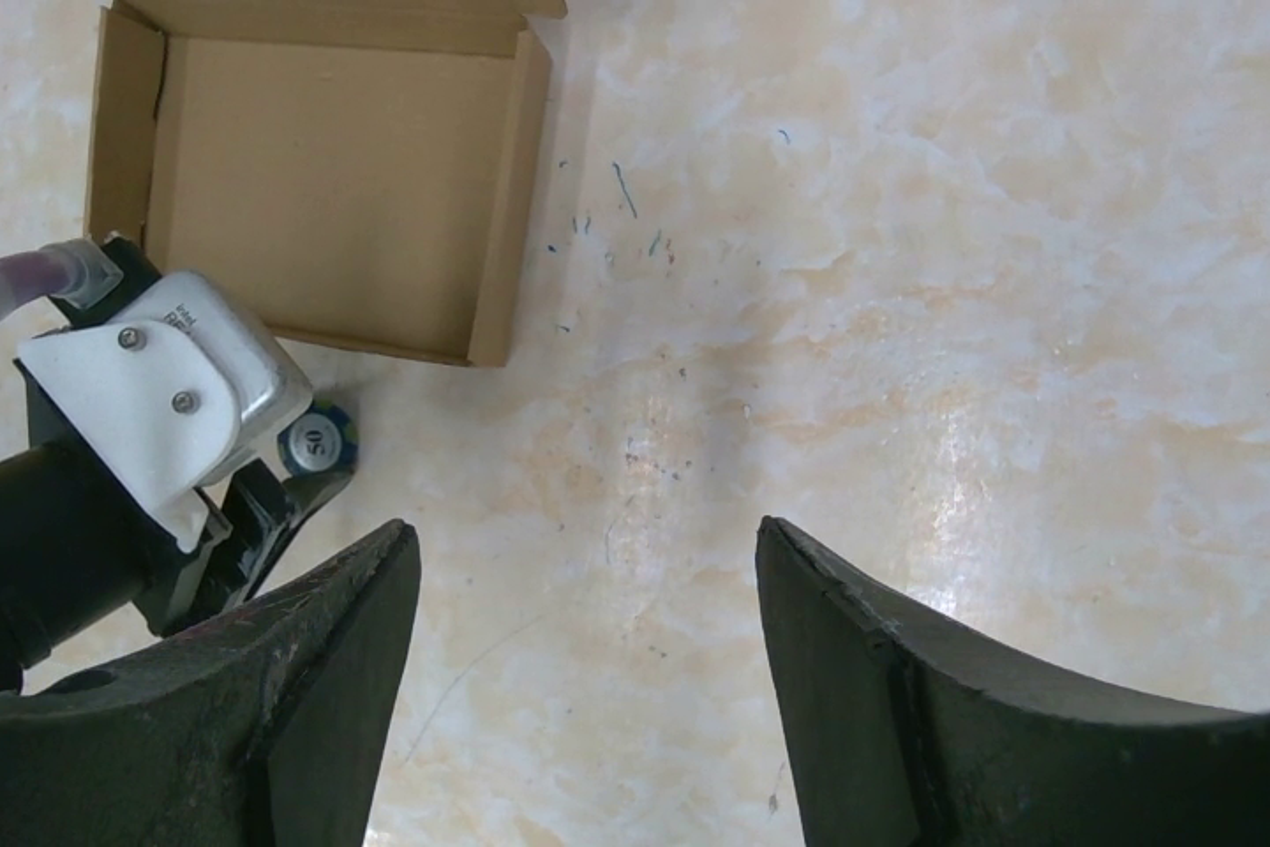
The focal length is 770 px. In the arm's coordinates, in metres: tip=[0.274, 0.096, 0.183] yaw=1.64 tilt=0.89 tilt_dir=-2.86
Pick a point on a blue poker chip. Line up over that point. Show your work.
Blue poker chip: pixel (318, 440)
Spot straight below the gripper: (695, 476)
Offset right in the image ≈ -0.173 m
Offset up in the image ≈ 0.013 m
Image right, in the arm's axes = (cos(yaw), sin(yaw)) = (cos(1.64), sin(1.64)) = (-0.069, 0.998)
Image up, in the arm's axes = (-sin(yaw), cos(yaw)) = (-0.998, -0.069)
Move = offset right * image right + offset up * image up = -0.173 * (-0.069, 0.998) + 0.013 * (-0.998, -0.069) = (-0.001, -0.174) m
New position = tip + move = (0.274, 0.096) + (-0.001, -0.174) = (0.273, -0.078) m
Distance to move = sqrt((-0.001)^2 + (-0.174)^2) = 0.174 m
Lined up before the move (within 0.02 m)? 0.174 >= 0.02, so no
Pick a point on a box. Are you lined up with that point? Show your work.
Box: pixel (318, 127)
Spot straight below the gripper: (695, 476)
Offset right in the image ≈ -0.172 m
Offset up in the image ≈ 0.155 m
Image right, in the arm's axes = (cos(yaw), sin(yaw)) = (cos(1.64), sin(1.64)) = (-0.069, 0.998)
Image up, in the arm's axes = (-sin(yaw), cos(yaw)) = (-0.998, -0.069)
Move = offset right * image right + offset up * image up = -0.172 * (-0.069, 0.998) + 0.155 * (-0.998, -0.069) = (-0.143, -0.182) m
New position = tip + move = (0.274, 0.096) + (-0.143, -0.182) = (0.131, -0.086) m
Distance to move = sqrt((-0.143)^2 + (-0.182)^2) = 0.231 m
Lined up (within 0.02 m)? 0.231 >= 0.02, so no
